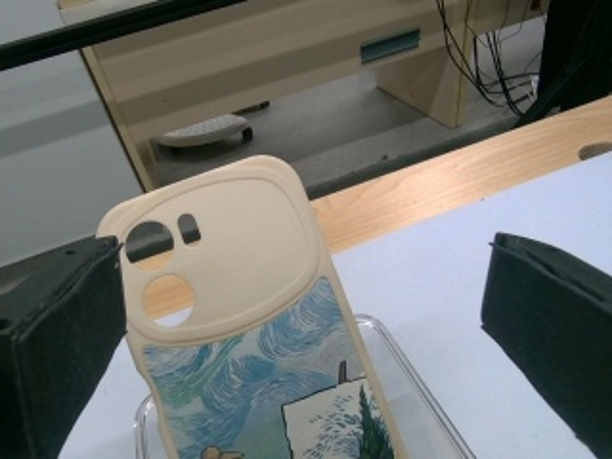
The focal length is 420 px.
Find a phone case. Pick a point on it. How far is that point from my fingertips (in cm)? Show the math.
Where the fingertips would meet: pixel (296, 256), depth ≈ 11.4 cm
Phone case: pixel (259, 373), depth ≈ 15.0 cm
Forward = object depth − fingertip depth = 15.0 − 11.4 = 3.6 cm
Right of the fingertips ≈ -1.0 cm
Down from the fingertips ≈ 4.5 cm
Total distance = √(forward² + right² + down²) = √(3.6² + (-1.0)² + 4.5²) = 5.8 cm
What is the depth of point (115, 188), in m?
1.326
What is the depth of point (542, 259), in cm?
7.7
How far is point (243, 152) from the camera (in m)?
1.830
